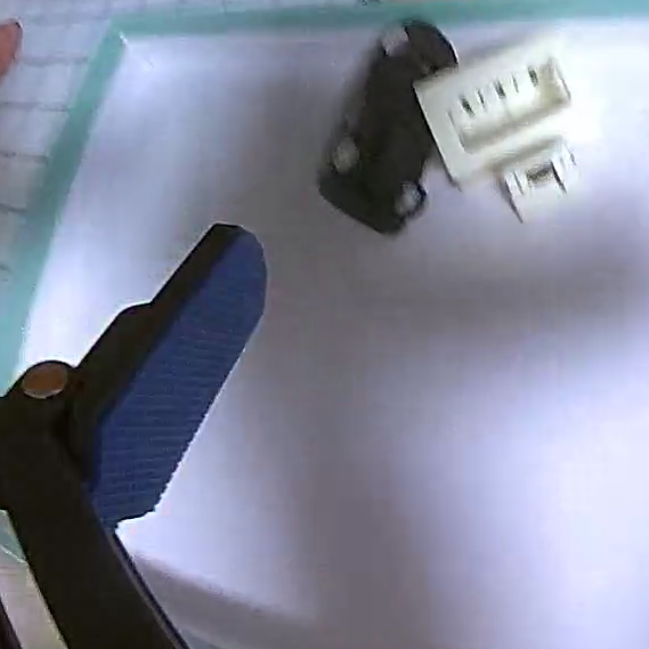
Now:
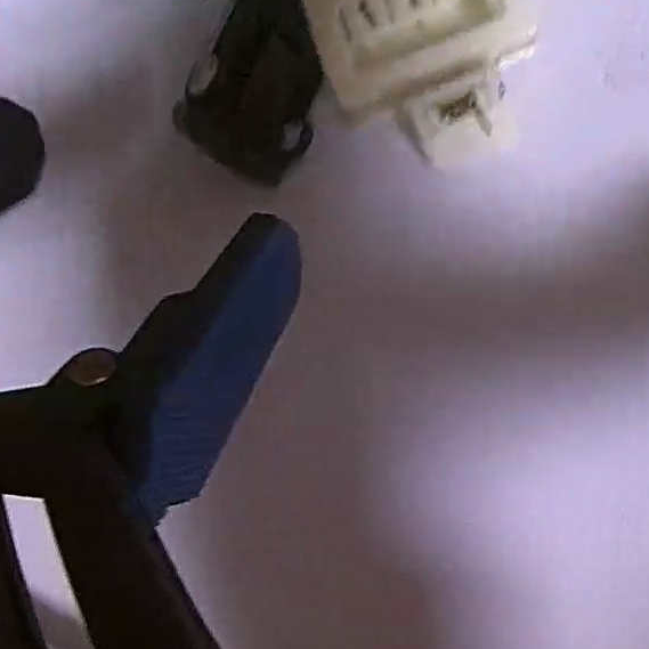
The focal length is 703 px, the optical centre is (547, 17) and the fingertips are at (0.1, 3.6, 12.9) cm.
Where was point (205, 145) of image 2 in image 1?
[346, 209]
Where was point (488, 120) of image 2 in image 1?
[565, 184]
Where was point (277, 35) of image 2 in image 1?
[400, 123]
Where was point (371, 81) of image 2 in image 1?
[472, 156]
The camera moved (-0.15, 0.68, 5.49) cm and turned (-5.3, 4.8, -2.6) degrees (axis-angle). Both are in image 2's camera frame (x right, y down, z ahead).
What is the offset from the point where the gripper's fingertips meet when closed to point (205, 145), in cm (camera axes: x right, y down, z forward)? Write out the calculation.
In image 1: (346, 209)
Lens distortion: too large to triangulate
Depth ≈ 15.1 cm
Right of the camera ≈ -8.1 cm
Down from the camera ≈ 3.0 cm
From the fingertips = (right, down, depth) - fingertips = (-8.1, 3.0, 15.1) - (0.1, 3.6, 12.9) = (-8.2, -0.6, 2.2) cm
Between the fingers? no
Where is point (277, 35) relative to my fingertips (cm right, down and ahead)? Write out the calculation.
In image 1: (400, 123)
Lens distortion: too large to triangulate
Depth ≈ 16.1 cm
Right of the camera ≈ -6.5 cm
Down from the camera ≈ 0.4 cm
From the fingertips = (right, down, depth) - fingertips = (-6.5, 0.4, 16.1) - (0.1, 3.6, 12.9) = (-6.6, -3.2, 3.2) cm
Between the fingers? no
